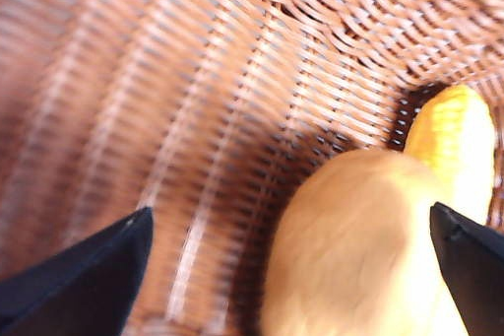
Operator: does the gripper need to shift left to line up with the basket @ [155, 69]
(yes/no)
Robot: yes
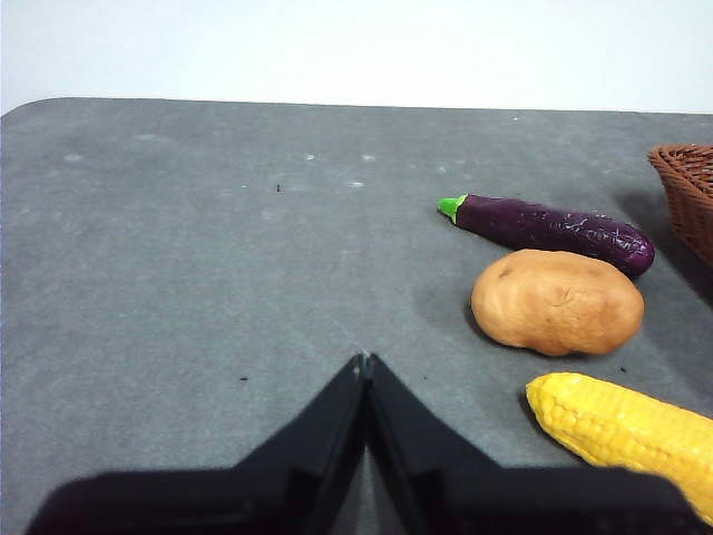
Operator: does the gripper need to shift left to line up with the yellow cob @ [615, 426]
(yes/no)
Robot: no
